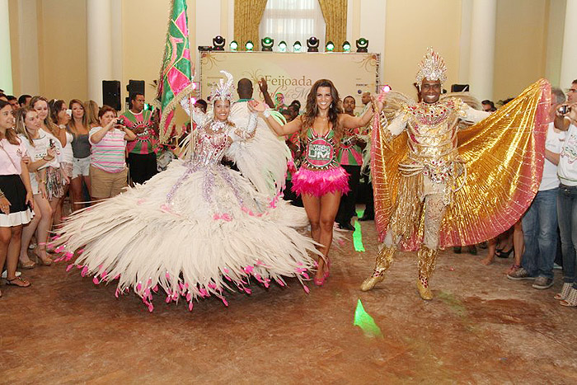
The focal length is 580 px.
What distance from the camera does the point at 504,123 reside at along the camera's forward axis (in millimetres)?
4816

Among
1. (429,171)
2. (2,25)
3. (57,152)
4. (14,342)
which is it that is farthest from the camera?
(2,25)

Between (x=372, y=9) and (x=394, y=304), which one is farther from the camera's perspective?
(x=372, y=9)

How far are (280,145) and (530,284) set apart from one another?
2.64m

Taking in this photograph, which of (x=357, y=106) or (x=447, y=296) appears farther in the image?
(x=357, y=106)

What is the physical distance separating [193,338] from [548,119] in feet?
10.5

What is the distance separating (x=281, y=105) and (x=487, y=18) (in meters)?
6.63

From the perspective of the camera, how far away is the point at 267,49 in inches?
538

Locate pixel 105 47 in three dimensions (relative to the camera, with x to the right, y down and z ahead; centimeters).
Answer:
(-407, -322, 1284)

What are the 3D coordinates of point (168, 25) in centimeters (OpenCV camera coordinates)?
(-119, -165, 572)

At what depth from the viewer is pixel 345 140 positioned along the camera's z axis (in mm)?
7555

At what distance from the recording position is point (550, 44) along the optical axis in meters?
14.1

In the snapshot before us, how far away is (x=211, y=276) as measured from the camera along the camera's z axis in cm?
416

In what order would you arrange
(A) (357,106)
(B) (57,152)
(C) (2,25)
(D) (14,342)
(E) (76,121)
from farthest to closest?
(A) (357,106) → (C) (2,25) → (E) (76,121) → (B) (57,152) → (D) (14,342)

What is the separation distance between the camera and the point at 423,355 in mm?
3658

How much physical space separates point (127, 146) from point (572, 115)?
558 centimetres

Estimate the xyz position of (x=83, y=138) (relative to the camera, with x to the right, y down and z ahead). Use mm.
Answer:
(-2431, -646, 6871)

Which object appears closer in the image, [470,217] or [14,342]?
[14,342]

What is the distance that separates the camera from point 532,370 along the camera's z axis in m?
3.46

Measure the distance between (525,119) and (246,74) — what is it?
9.15 metres

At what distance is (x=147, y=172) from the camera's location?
792 cm

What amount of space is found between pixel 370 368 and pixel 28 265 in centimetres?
370

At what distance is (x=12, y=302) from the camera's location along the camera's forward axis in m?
4.60
